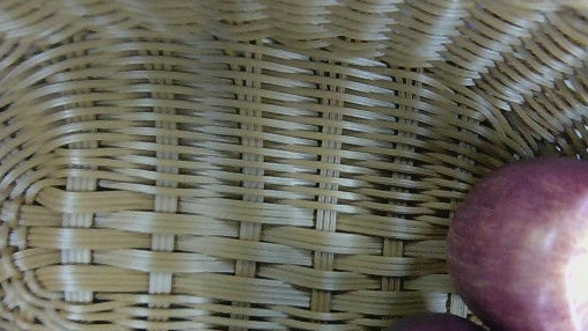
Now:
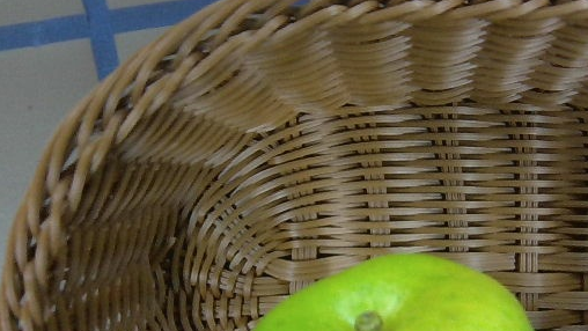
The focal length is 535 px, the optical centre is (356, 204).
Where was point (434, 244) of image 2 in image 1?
[227, 190]
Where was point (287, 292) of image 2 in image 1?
[60, 224]
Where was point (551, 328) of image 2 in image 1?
[347, 290]
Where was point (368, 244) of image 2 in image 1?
[153, 182]
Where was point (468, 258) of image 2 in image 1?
[262, 209]
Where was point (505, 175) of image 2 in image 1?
[308, 126]
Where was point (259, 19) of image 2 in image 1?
out of view
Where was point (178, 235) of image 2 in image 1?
out of view
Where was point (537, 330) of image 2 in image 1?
[332, 291]
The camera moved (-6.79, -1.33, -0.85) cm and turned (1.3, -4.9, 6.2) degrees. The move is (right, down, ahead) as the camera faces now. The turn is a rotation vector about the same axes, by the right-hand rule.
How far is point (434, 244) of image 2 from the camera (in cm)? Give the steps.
Match in image 1: (227, 190)
Lens distortion: small
Corrected for the turn = (227, 190) rotated by (-1.3, 4.9, -6.2) degrees = (274, 214)
Disparity in x = 274 - 434 = -160 px
Pixels from centre = 274 - 356 = -82 px
Depth = (focal length · move right - pixels from centre · move ahead) / disparity = (535 · (-6.79) - (-82) · (-0.85)) / (-160) = (-3632.65 - 69.7) / (-160) = -3702.35 / (-160) = 23.1 cm
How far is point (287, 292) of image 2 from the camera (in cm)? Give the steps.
Match in image 1: (60, 224)
Lens distortion: small
Corrected for the turn = (60, 224) rotated by (-1.3, 4.9, -6.2) degrees = (121, 263)
Disparity in x = 121 - 287 = -166 px
Pixels from centre = 121 - 356 = -235 px
Depth = (focal length · move right - pixels from centre · move ahead) / disparity = (535 · (-6.79) - (-235) · (-0.85)) / (-166) = (-3632.65 - 199.75) / (-166) = -3832.4 / (-166) = 23.1 cm
